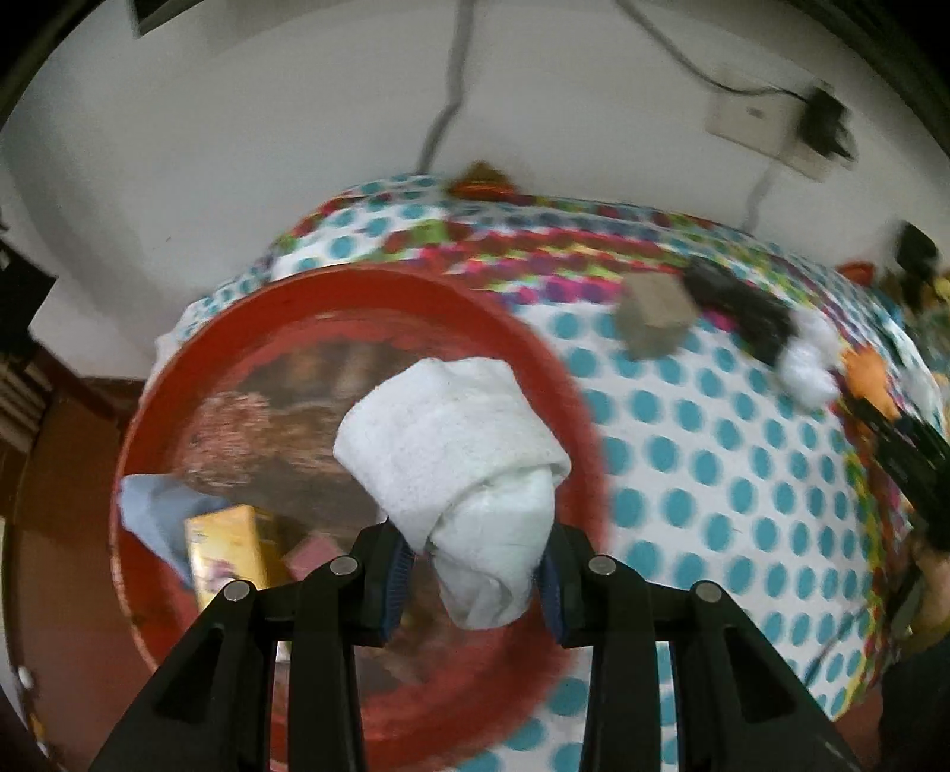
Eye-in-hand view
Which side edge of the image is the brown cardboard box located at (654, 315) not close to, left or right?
left
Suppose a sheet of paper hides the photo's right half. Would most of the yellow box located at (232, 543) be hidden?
no
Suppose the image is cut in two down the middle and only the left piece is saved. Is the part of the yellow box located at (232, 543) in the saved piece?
yes
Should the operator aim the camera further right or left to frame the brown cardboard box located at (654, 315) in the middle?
right
